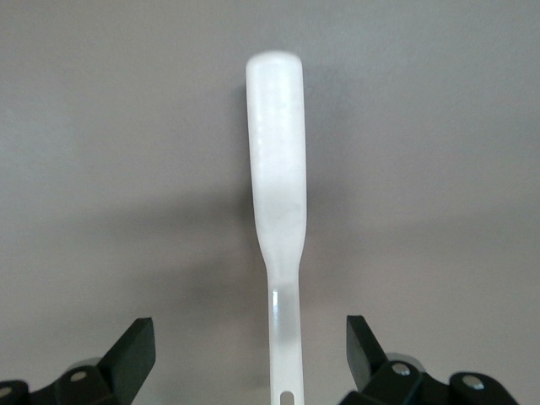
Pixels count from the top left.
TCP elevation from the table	5 in
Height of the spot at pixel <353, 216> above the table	0 in
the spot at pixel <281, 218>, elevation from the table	2 in
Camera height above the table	11 in
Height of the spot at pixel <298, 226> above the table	2 in
